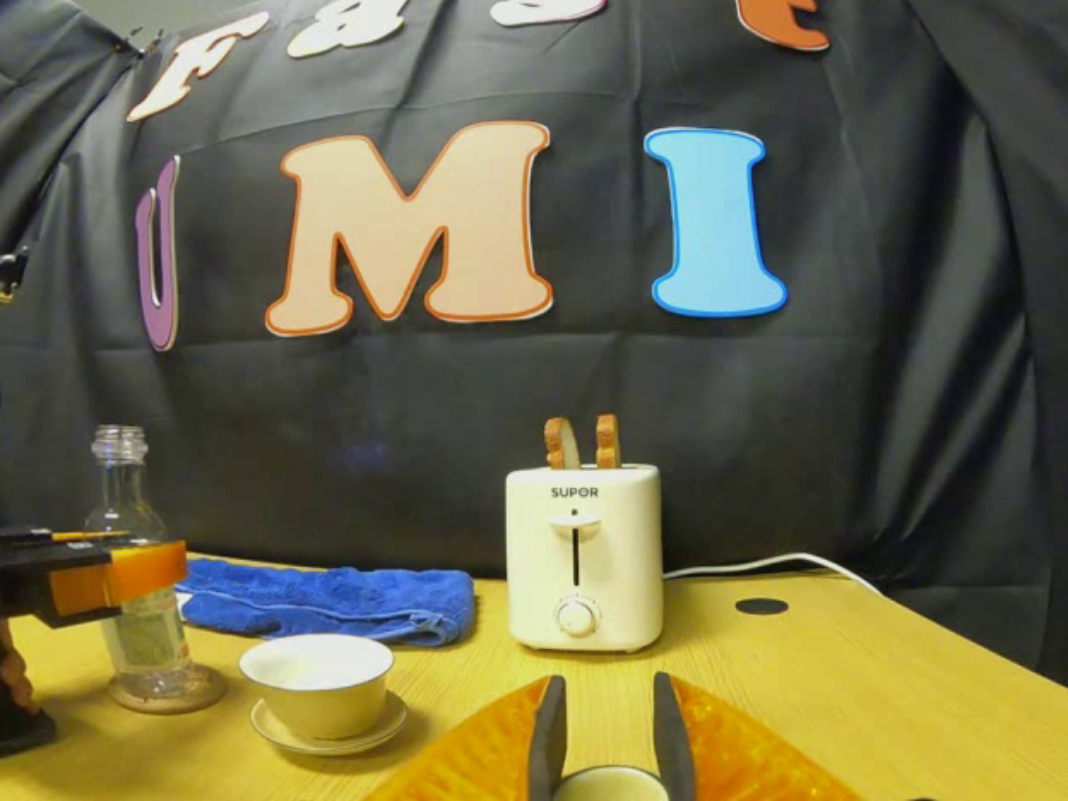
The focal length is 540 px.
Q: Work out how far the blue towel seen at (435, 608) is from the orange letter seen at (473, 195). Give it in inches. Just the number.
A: 21.8
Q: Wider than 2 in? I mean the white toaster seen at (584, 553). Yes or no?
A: yes
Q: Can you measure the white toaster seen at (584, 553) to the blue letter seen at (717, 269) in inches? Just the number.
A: 17.1
